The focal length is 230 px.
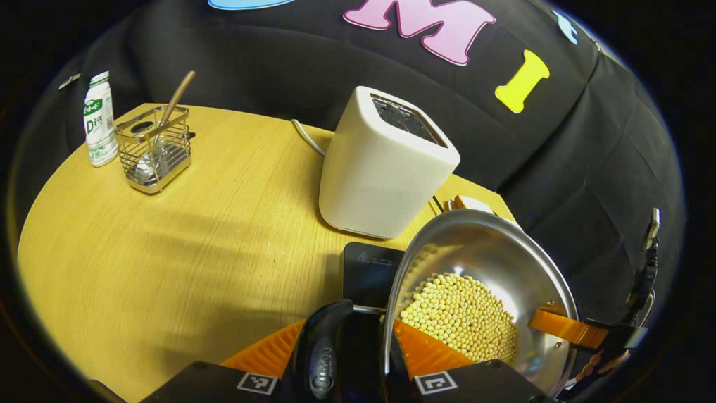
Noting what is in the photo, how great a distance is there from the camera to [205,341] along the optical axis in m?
0.129

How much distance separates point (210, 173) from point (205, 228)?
117mm

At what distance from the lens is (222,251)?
209mm

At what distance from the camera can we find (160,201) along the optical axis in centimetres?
21.5

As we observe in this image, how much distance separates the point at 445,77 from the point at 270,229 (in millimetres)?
599

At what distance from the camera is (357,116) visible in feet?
0.738

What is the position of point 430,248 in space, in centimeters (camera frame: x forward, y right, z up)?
(18.8, 6.5, -4.6)

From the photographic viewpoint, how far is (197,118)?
0.395m

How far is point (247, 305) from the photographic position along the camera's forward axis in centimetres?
17.6

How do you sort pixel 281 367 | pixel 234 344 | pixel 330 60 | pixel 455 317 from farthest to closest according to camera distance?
pixel 330 60
pixel 455 317
pixel 234 344
pixel 281 367

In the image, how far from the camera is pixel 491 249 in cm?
21.8

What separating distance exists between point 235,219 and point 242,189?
64mm

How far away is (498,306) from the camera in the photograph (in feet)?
0.653

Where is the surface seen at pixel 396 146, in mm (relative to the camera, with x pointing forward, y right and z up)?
(203, 36, 59)

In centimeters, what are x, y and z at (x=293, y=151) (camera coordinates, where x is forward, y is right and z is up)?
(41.1, -12.3, 11.2)

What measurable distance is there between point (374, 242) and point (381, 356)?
22.6 cm

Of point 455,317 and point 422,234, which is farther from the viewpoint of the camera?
point 455,317

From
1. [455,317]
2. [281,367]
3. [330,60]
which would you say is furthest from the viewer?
[330,60]

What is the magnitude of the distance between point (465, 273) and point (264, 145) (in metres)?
0.404

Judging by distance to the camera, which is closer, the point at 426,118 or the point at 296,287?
the point at 296,287

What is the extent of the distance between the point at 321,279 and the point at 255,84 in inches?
21.50

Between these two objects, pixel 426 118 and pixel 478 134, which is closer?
pixel 426 118

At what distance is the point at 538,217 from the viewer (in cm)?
74.4
